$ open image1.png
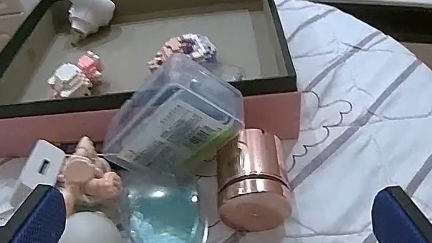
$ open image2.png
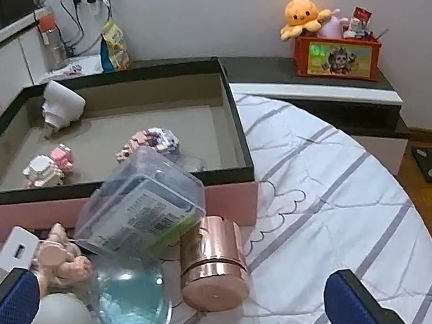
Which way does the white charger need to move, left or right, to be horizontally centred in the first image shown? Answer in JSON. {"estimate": "right"}
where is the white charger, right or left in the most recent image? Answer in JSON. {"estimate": "left"}
